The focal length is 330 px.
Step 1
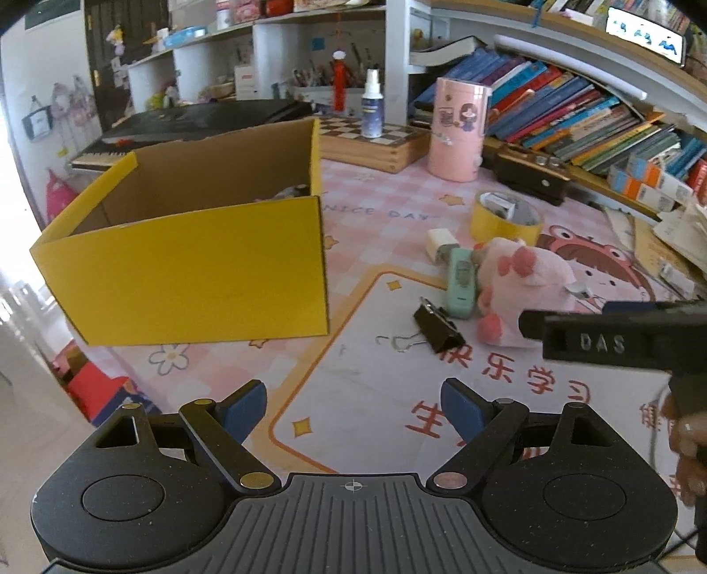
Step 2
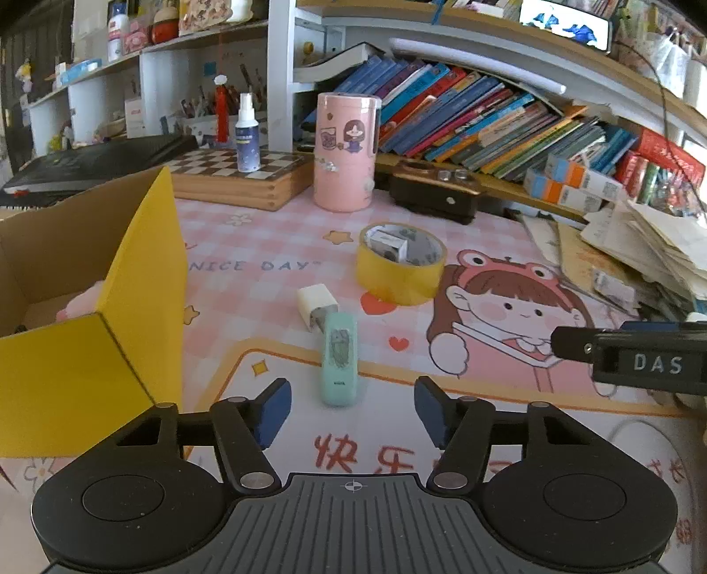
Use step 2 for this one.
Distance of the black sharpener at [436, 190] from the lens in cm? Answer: 44.1 cm
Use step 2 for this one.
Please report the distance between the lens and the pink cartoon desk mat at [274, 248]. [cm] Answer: 36.9 cm
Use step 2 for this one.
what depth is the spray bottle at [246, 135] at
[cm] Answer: 39.8 cm
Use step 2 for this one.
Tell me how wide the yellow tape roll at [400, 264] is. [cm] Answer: 8.3 cm
